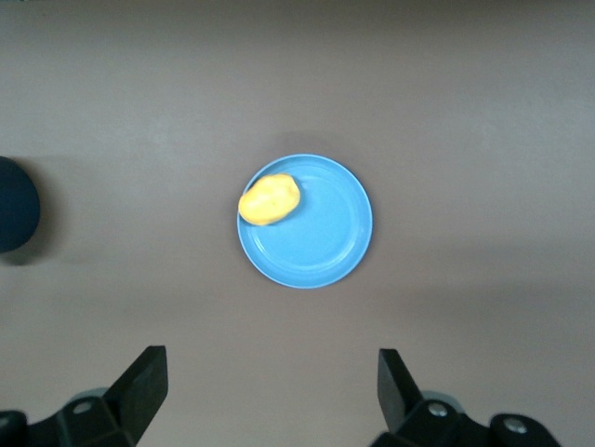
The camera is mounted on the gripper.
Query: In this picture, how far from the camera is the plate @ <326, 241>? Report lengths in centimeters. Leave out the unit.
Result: 55.2
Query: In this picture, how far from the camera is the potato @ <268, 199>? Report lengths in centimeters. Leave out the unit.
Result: 50.4
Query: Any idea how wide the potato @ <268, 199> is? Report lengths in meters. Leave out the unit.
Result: 0.090
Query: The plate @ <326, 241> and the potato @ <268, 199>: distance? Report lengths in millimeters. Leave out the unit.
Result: 115
